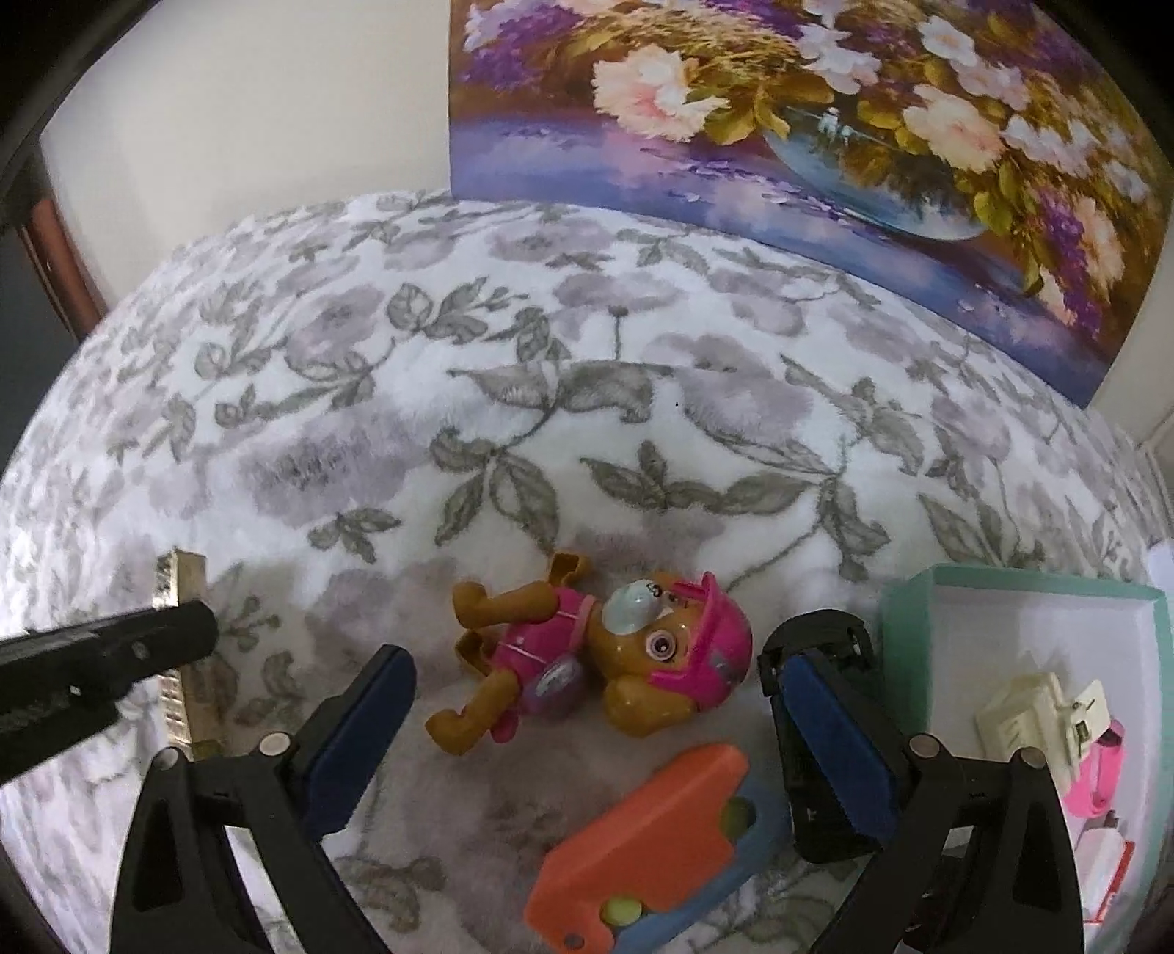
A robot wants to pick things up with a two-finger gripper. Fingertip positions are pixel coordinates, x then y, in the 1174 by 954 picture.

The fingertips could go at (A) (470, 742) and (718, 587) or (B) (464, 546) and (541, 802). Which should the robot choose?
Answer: B

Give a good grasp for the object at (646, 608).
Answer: [[581, 564], [586, 773]]

